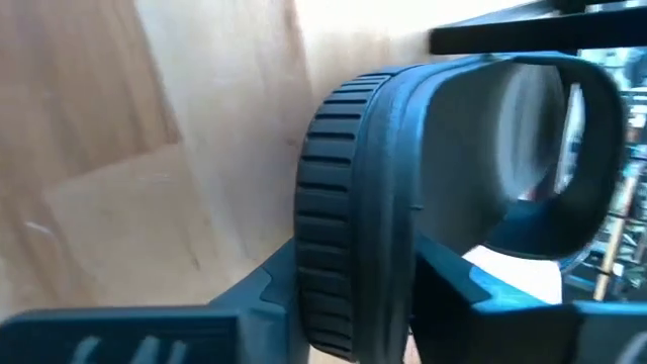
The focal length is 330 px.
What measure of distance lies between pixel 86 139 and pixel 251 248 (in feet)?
0.171

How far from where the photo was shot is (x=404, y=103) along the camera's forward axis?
7.6cm

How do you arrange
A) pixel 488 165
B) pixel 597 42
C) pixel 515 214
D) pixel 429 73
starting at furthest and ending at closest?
1. pixel 515 214
2. pixel 488 165
3. pixel 597 42
4. pixel 429 73

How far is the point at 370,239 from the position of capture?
71 millimetres

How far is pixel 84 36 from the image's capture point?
2.49 inches

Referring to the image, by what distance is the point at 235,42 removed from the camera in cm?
8.5

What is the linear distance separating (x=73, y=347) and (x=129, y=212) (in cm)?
4.4

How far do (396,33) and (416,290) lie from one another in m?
0.100

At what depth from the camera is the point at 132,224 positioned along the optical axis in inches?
3.01

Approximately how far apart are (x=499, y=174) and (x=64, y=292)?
194 millimetres

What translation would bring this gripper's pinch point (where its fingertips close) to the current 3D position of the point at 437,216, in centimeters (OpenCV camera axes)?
(3.6, -0.4, 3.5)

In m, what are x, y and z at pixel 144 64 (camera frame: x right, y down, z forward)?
(-0.041, -0.026, 0.071)

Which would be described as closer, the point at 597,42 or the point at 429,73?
the point at 429,73

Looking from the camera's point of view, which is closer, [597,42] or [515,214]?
[597,42]

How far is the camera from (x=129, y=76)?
70 millimetres

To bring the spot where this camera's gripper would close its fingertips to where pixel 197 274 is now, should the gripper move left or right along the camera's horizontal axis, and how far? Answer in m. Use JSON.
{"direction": "left", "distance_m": 0.047}

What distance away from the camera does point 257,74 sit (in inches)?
3.61

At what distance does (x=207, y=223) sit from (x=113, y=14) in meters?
0.052

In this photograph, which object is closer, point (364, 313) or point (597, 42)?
point (364, 313)

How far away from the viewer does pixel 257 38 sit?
90mm

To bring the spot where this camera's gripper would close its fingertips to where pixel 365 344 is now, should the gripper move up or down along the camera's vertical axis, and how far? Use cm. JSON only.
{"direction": "down", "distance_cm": 1.9}

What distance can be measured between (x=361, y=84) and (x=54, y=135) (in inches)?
2.67

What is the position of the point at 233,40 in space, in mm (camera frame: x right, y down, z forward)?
(-25, -37, 85)

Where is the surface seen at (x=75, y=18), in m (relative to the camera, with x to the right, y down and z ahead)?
(-0.048, -0.032, 0.062)

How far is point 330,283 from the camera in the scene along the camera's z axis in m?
0.075

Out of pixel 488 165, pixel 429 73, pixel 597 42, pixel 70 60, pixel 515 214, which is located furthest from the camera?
pixel 515 214

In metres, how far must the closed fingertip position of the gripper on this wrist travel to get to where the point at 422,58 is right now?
0.090
